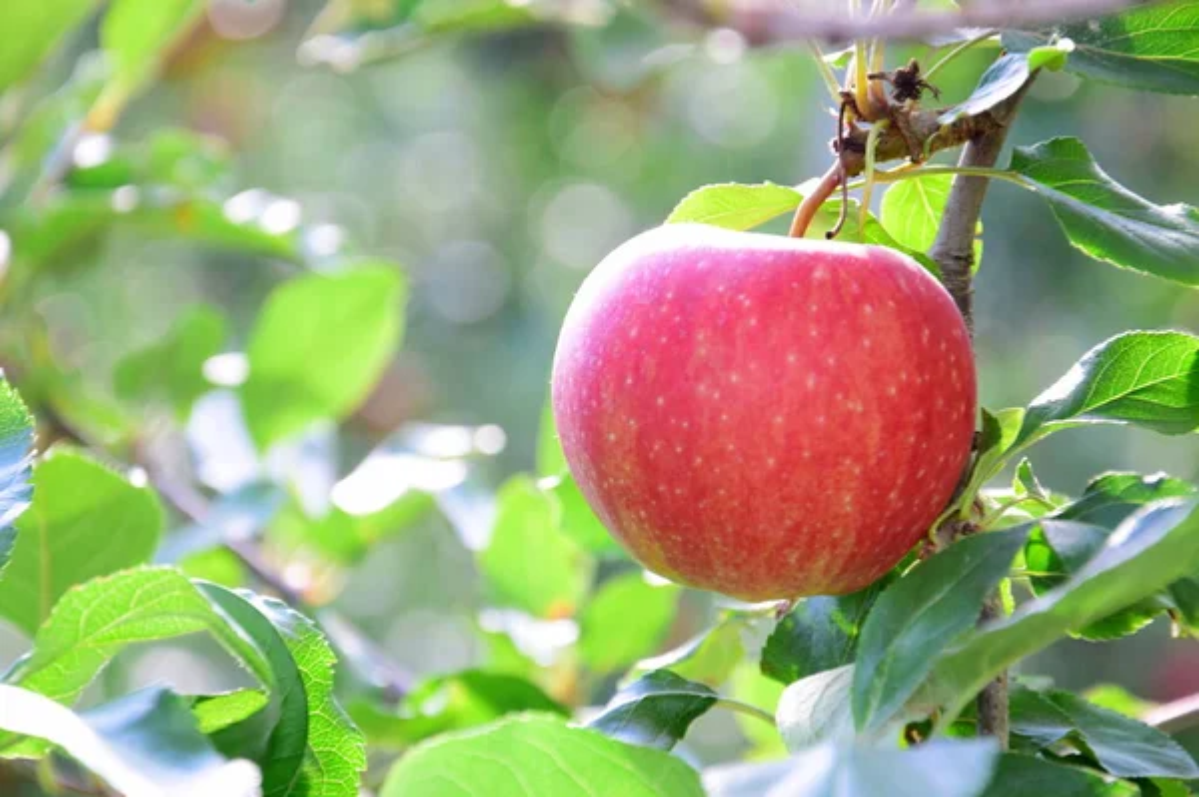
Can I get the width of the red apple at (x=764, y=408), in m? 0.080m
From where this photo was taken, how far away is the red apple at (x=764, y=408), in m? 0.410m
